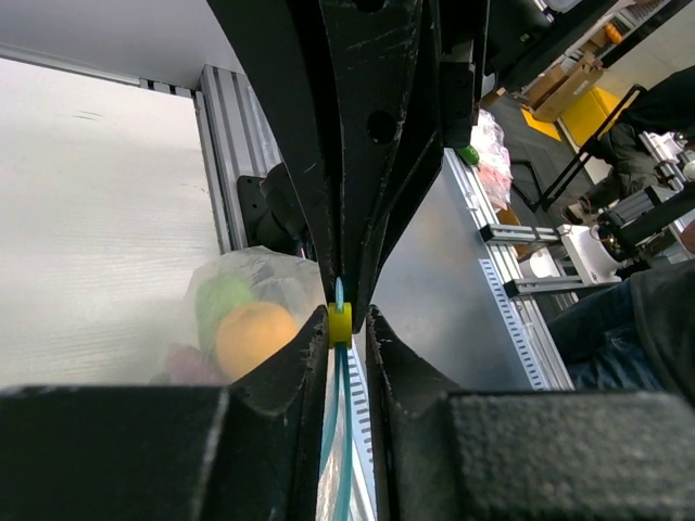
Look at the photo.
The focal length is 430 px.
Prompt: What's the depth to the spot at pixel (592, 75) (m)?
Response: 3.767 m.

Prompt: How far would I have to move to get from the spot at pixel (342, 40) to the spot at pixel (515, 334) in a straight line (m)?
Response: 0.738 m.

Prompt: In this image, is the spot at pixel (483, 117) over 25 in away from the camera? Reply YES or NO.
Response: YES.

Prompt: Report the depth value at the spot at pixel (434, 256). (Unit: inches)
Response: 28.9 in.

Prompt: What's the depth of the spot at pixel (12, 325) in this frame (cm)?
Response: 36.8 cm.

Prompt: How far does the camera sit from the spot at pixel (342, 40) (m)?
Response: 0.099 m.

